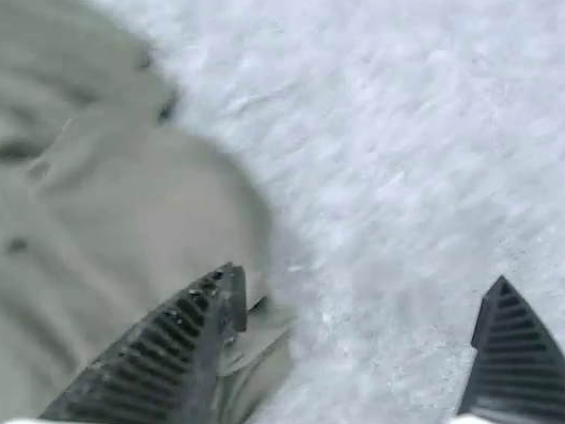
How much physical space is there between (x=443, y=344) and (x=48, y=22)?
0.249 meters

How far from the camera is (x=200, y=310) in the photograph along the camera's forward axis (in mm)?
112

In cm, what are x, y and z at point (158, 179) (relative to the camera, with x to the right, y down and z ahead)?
(-5.7, -1.5, 22.4)

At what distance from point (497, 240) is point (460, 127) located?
2.55 inches

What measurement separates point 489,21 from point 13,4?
0.220 meters

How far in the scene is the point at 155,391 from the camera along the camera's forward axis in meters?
0.089

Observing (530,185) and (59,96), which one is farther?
(530,185)

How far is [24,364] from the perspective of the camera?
22.6 centimetres

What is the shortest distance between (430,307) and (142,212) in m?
0.157

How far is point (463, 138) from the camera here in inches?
9.80

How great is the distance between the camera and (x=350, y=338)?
0.834 ft

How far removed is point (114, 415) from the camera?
8.2 cm

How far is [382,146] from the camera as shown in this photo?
0.795 feet

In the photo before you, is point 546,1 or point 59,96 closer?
point 59,96

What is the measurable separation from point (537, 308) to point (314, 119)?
0.552 feet

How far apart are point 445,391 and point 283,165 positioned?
0.155m

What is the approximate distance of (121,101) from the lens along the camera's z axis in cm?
21.6

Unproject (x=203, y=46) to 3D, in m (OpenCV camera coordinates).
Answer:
(-0.036, -0.075, 0.219)

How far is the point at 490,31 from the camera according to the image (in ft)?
0.796

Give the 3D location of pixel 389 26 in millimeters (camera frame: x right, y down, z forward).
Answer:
(51, -89, 233)
